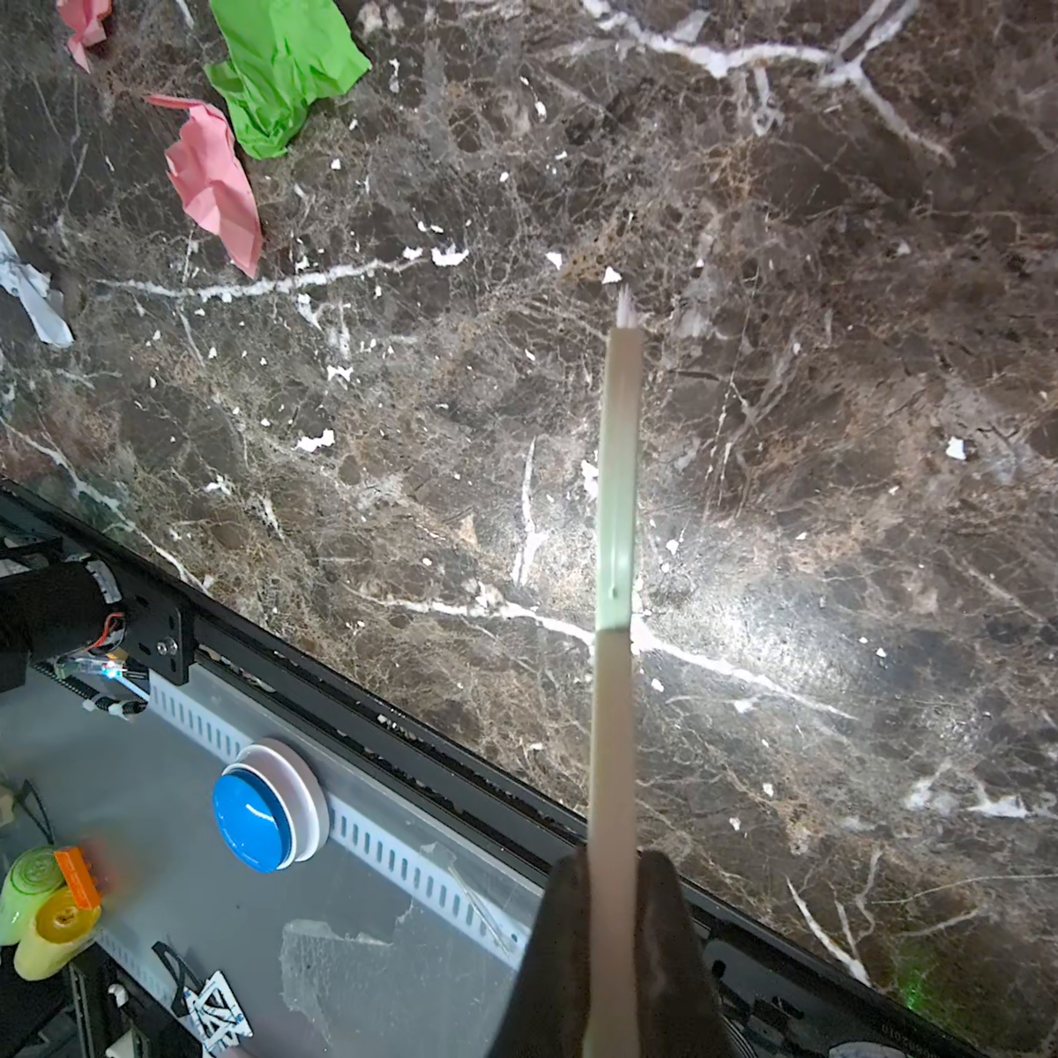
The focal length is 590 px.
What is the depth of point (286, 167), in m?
0.313
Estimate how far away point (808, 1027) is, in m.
0.293
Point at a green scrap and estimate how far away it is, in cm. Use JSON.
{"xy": [297, 60], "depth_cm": 28.2}
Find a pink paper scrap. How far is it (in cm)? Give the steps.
Position in the image: (203, 167)
Edges: (180, 194), (243, 172)
Apparent size = sqrt((243 - 180)^2 + (194 - 172)^2) = 67 px
Physical size ≈ 3.5 cm
Distance from the camera = focal length * physical size / apparent size = 590 * 3.5 / 67 = 30.8 cm
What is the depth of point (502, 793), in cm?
35.4
